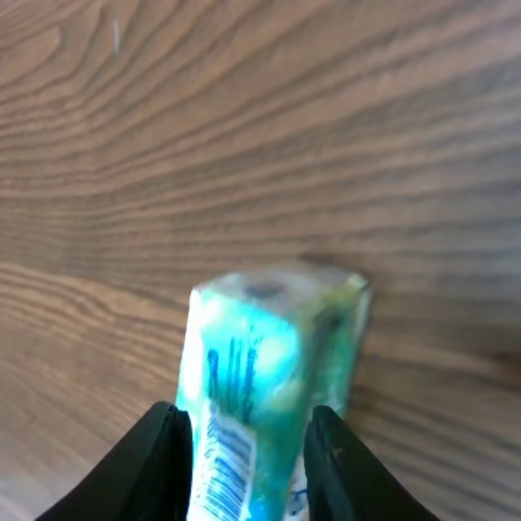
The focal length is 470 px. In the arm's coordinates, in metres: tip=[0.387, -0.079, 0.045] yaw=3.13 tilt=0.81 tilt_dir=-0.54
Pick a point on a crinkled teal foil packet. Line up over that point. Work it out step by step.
Crinkled teal foil packet: pixel (278, 316)
Where the gripper would land: (253, 421)
Gap right in the picture ~ 0.003 m
Gap up in the picture ~ 0.022 m
Picture right, in the arm's axes = (cos(yaw), sin(yaw)) = (cos(3.13), sin(3.13)) = (-1.000, 0.012)
Picture up, in the arm's axes = (-sin(yaw), cos(yaw)) = (-0.012, -1.000)
Move = gap right * picture right + gap up * picture up = 0.003 * (-1.000, 0.012) + 0.022 * (-0.012, -1.000) = (-0.003, -0.022) m
New position = tip + move = (0.387, -0.079) + (-0.003, -0.022) = (0.384, -0.101) m
Length of the move = sqrt((-0.003)**2 + (-0.022)**2) = 0.022 m
Already lined up (within 0.02 m)? 0.022 >= 0.02, so no
